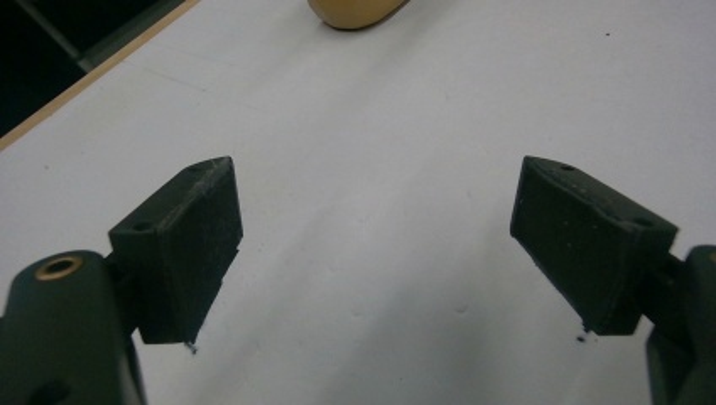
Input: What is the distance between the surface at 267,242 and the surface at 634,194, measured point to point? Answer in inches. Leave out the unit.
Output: 5.6
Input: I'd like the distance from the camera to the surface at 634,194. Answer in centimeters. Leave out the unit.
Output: 12.6
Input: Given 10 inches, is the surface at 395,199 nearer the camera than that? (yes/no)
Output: yes
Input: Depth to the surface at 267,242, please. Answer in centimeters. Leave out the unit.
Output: 16.2
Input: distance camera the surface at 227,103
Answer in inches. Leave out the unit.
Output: 9.6
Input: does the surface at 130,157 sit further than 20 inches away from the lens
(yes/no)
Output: no
